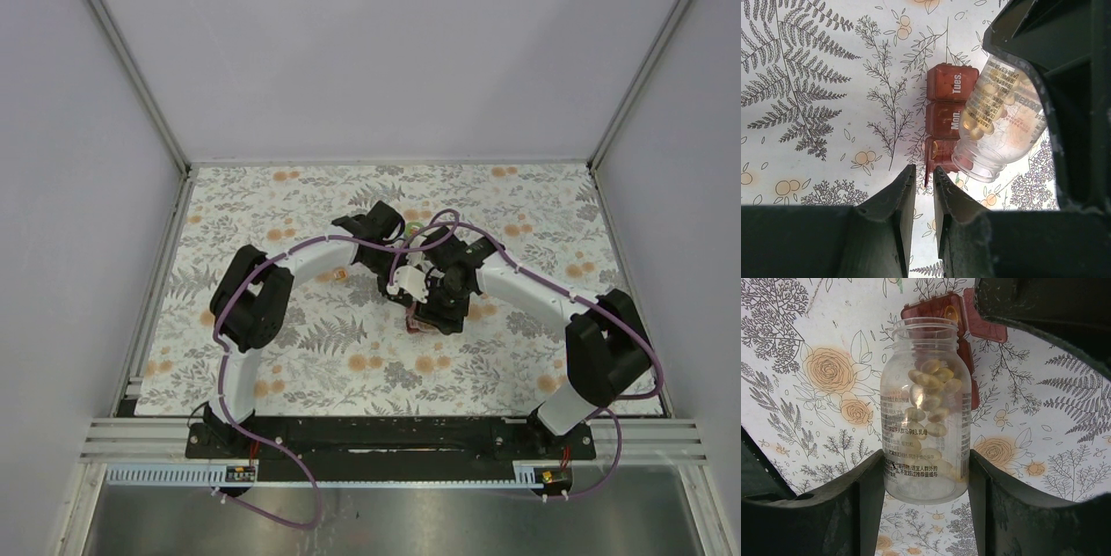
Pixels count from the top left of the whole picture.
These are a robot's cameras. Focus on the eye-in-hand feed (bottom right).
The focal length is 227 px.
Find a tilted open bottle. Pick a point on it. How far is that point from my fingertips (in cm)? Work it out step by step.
Where the fingertips would meet: at (925, 448), depth ≈ 14.9 cm
Tilted open bottle: at (898, 429), depth ≈ 11.2 cm
Ahead = object depth - fingertip depth = 11.2 - 14.9 = -3.7 cm
Right of the fingertips ≈ -1.3 cm
Down from the fingertips ≈ -1.4 cm
Total distance = sqrt(ahead^2 + right^2 + down^2) = sqrt((-3.7)^2 + (-1.3)^2 + (-1.4)^2) = 4.2 cm
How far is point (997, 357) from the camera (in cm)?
18.0
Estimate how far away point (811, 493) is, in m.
0.070
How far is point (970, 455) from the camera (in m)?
0.115
